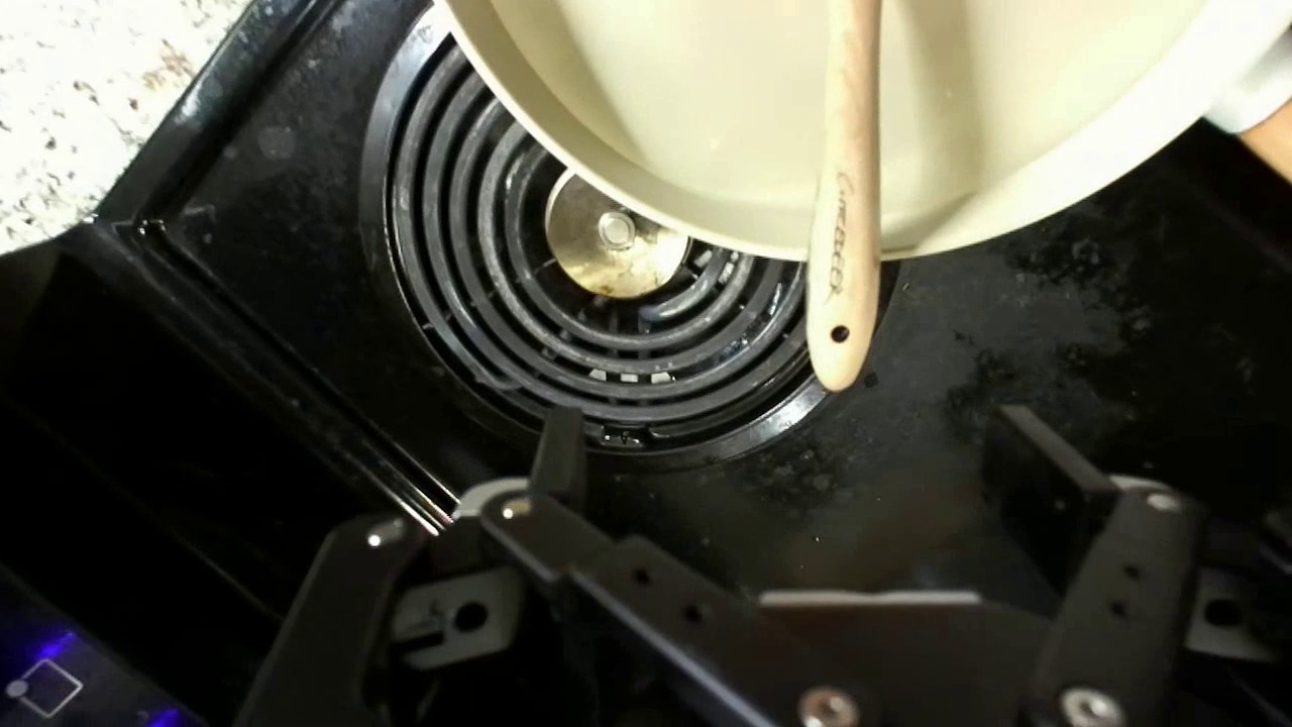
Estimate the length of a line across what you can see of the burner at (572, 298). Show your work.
Physical span ≈ 21.7 cm
Edge pixels: (364, 164), (779, 431)
Span in pixels = √((779 − 364)² + (431 − 164)²) = 493 px
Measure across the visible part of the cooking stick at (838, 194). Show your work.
Physical span ≈ 1.8 cm
Edge pixels: (817, 194), (878, 196)
Span in pixels = √((878 − 817)² + (196 − 194)²) = 61 px
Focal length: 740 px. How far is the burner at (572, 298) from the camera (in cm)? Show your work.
Depth = focal length × physical span / span in pixels = 740 × 21.7 / 493 = 32.6 cm
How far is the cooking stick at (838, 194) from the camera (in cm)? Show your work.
Depth = focal length × physical span / span in pixels = 740 × 1.8 / 61 = 21.8 cm
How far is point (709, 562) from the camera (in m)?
0.376
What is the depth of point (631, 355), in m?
0.333
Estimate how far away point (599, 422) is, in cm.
35.8
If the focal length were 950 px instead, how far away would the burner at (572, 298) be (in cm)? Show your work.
Depth = focal length × physical span / span in pixels = 950 × 21.7 / 493 = 41.8 cm
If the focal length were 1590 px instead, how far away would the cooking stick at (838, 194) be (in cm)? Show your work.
Depth = focal length × physical span / span in pixels = 1590 × 1.8 / 61 = 46.9 cm
